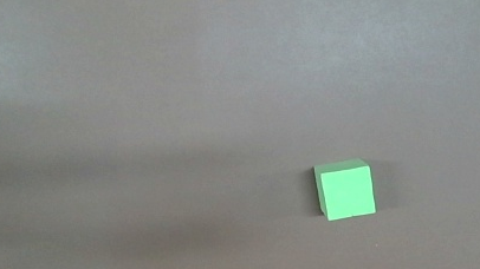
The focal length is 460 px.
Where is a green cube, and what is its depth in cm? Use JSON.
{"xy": [343, 183], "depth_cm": 54.7}
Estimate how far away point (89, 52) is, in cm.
56.7
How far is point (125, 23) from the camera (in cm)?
56.0
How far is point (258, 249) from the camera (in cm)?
62.4
